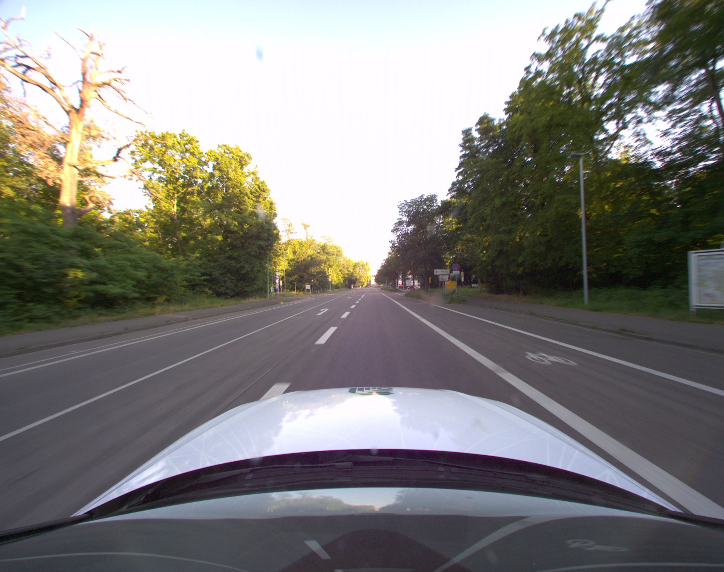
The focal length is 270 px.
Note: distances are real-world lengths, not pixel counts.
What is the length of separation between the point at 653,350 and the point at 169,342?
13.6 m

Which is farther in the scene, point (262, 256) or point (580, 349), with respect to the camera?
point (262, 256)

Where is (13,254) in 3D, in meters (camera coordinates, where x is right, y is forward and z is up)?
(-15.15, 11.60, 1.25)

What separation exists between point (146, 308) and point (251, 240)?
15.5 meters

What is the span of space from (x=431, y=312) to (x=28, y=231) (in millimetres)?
20655

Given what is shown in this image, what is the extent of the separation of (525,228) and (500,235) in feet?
5.27

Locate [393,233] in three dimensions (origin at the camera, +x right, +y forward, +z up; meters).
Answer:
(3.23, 32.46, 5.98)

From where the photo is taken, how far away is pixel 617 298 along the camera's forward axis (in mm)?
14469

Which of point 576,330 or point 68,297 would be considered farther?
point 68,297

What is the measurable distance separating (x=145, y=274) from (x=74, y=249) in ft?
12.4

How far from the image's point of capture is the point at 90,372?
18.8ft

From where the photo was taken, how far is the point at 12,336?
35.3 ft

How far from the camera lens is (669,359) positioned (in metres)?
5.80

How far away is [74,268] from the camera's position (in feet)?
47.5

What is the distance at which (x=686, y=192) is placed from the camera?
14102mm

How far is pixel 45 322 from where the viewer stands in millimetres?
12693

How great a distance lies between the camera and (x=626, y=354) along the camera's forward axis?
241 inches

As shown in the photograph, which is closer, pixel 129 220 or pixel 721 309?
pixel 721 309

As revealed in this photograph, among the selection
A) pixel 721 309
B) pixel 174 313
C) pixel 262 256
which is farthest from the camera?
pixel 262 256

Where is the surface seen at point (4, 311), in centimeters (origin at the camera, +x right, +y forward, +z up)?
(-1570, 1173, -115)

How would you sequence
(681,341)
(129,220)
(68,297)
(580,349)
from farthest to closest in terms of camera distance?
(129,220) → (68,297) → (681,341) → (580,349)

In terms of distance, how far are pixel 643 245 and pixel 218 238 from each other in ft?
113

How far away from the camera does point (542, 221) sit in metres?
18.0
